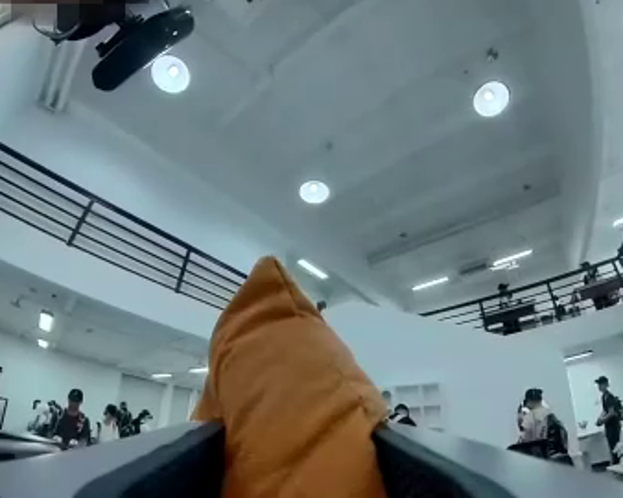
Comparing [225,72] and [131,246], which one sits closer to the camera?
[131,246]

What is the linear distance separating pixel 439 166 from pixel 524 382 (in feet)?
14.208

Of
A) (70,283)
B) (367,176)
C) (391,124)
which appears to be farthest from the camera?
(367,176)

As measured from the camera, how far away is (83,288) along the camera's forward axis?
2.637m

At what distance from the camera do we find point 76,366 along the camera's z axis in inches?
220.13

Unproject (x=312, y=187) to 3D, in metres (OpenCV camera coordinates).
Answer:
(0.017, -1.069, 4.826)

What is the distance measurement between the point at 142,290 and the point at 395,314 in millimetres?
3920

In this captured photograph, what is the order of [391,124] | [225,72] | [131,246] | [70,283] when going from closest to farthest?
[70,283]
[131,246]
[225,72]
[391,124]

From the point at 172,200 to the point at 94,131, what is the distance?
1757mm

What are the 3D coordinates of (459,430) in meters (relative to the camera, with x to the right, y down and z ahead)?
(2.014, 2.346, 2.995)

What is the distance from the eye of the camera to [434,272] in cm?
845.9

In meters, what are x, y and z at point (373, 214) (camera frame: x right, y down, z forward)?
(1.516, -0.852, 6.850)

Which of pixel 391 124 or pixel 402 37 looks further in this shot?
pixel 391 124

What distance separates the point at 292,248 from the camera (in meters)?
6.444

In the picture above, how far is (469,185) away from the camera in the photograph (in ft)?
19.179

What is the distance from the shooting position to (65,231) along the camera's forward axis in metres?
2.890

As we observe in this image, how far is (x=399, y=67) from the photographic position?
409.9cm

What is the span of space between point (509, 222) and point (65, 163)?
921.0 centimetres

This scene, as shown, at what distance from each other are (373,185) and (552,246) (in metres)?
5.897

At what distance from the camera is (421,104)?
4573 millimetres

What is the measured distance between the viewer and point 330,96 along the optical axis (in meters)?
4.594

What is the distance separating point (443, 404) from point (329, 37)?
219.50 inches
